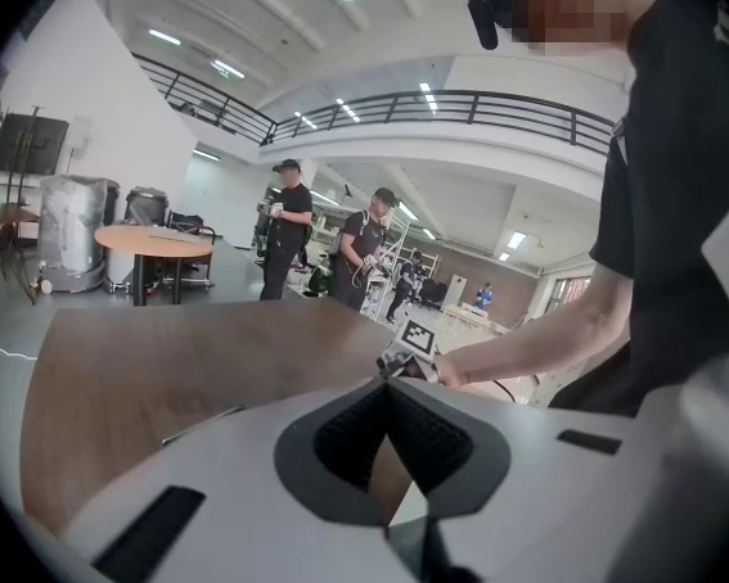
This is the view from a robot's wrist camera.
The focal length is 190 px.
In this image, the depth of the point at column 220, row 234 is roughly 467 cm.
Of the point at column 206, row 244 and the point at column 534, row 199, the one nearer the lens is the point at column 206, row 244.
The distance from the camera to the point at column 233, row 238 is 498 cm.
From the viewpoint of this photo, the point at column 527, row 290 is 478 cm away.
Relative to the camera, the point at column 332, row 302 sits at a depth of 107 cm.
